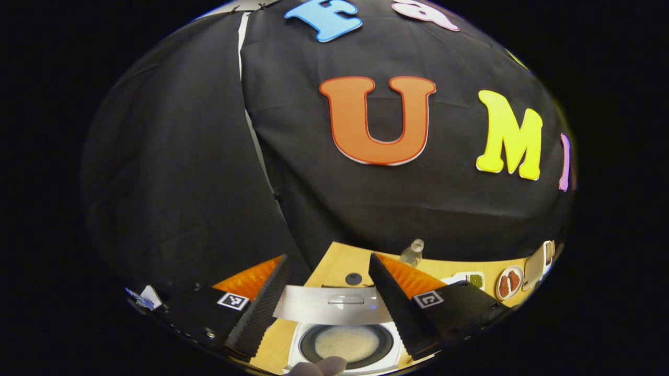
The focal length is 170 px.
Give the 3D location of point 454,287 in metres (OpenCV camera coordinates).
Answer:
(0.073, 0.067, 0.064)

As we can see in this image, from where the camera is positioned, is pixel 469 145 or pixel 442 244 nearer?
pixel 469 145

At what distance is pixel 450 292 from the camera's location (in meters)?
0.06

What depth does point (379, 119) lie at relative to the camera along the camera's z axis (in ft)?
1.25

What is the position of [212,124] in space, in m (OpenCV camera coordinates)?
(-0.351, -0.216, 0.352)

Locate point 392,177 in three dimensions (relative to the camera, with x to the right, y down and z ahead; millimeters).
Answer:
(165, -39, 452)

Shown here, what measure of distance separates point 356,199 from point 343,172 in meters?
0.11

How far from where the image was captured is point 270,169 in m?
0.57

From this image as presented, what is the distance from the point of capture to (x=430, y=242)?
1.745 ft

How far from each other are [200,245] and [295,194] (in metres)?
0.42

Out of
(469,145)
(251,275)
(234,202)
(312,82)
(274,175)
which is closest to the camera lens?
(251,275)

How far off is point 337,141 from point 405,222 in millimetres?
365

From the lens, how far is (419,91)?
11.85 inches

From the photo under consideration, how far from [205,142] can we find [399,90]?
1.786ft

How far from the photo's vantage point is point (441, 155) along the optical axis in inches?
14.64

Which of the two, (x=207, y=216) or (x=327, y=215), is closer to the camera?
(x=207, y=216)

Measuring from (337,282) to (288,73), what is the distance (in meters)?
0.74

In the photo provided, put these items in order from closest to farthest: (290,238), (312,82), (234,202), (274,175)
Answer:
(312,82) → (234,202) → (274,175) → (290,238)

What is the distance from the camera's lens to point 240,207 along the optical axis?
505mm

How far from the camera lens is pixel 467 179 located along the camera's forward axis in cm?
37.5

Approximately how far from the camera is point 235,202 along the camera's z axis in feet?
1.60

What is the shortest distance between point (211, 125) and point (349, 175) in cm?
45.2

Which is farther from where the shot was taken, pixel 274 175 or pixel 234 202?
pixel 274 175
